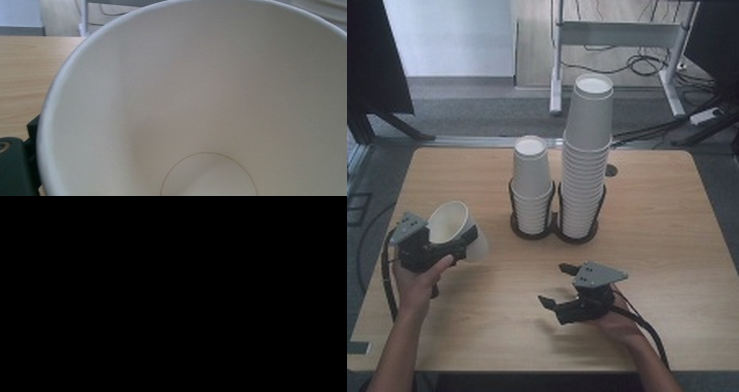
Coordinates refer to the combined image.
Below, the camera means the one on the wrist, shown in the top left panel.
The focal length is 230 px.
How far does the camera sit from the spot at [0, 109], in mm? around 255 mm
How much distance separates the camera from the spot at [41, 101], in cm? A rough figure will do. around 28 cm
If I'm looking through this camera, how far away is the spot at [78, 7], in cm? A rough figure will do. around 213 cm
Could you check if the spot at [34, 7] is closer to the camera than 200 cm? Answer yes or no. yes
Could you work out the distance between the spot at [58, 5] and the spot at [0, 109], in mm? around 2173 mm
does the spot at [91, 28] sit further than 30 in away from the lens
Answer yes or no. yes
